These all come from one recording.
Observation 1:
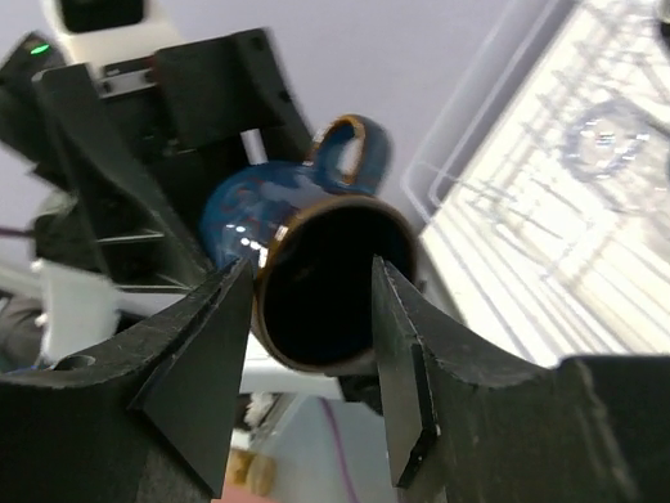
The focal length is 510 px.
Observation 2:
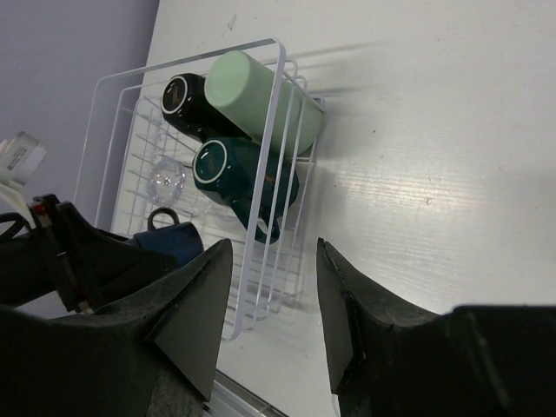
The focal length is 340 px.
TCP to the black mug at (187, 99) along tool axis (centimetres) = 26.6
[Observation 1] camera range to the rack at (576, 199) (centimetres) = 51.3
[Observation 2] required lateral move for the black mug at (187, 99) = left
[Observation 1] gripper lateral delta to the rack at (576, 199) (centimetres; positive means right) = 25.6
